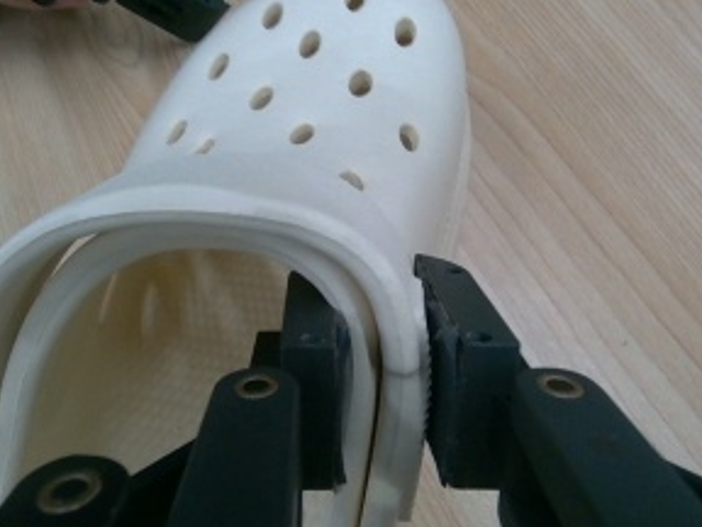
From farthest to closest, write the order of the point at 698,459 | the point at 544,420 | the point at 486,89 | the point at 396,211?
the point at 486,89 > the point at 698,459 > the point at 396,211 > the point at 544,420

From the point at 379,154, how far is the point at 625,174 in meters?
0.134

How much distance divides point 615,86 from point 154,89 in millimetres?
192

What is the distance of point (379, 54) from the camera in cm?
13.6

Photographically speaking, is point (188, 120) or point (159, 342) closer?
point (188, 120)

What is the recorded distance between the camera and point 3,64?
23.7 cm

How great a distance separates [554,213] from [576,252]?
17 millimetres

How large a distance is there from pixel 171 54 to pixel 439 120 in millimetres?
155

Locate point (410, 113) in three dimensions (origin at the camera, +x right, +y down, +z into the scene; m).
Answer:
(0.014, -0.035, 0.124)

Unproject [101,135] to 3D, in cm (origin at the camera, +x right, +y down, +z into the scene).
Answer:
(-10.5, -5.4, 21.9)

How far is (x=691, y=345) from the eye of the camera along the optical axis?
17.6 cm

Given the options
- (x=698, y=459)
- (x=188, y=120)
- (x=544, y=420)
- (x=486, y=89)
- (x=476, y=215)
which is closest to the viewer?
(x=544, y=420)

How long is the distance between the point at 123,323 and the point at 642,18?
0.238m

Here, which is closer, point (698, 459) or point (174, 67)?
point (698, 459)

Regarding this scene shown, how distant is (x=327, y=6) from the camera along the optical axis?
0.493 ft

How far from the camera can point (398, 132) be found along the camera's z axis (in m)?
0.117

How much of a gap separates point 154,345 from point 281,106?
0.283 feet

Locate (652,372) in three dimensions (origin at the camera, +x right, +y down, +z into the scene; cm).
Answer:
(9.7, 3.5, 17.3)

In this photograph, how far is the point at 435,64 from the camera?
0.465 feet

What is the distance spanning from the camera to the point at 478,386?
7.2 centimetres

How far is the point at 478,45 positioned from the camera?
228 mm

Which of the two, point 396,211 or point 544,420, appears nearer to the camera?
point 544,420

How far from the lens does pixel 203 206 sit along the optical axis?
68 mm
